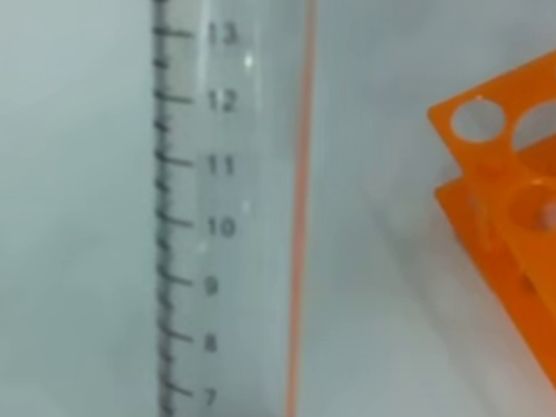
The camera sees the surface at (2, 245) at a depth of 39.6 cm.
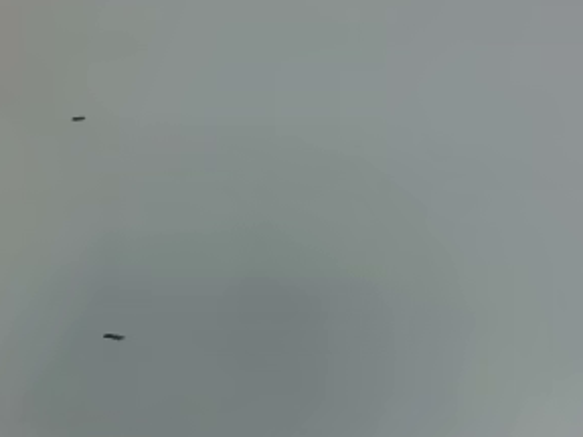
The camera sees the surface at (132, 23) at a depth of 59.9 cm.
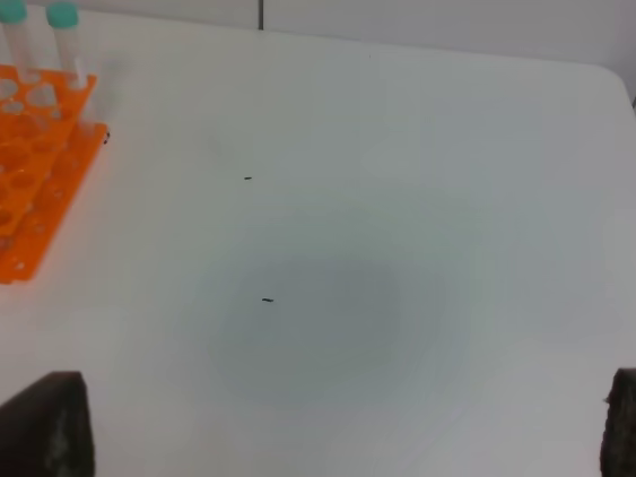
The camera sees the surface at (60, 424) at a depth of 10.5 cm.
